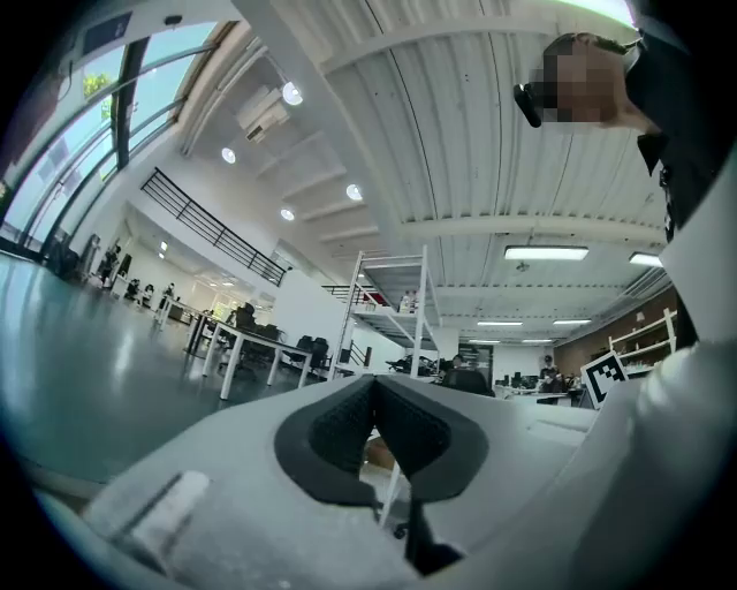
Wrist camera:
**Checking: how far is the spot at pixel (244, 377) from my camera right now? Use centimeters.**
It's roughly 227.9 centimeters from the lens.

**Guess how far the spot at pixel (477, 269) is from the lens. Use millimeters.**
About 2938 millimeters.

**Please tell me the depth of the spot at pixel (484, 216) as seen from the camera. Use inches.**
Depth: 75.2 inches.

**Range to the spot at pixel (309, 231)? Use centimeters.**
About 828.4 centimeters from the camera.

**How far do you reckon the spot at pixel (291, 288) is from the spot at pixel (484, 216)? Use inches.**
Best guess: 270.6 inches.

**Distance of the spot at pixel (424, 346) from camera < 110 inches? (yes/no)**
Yes.

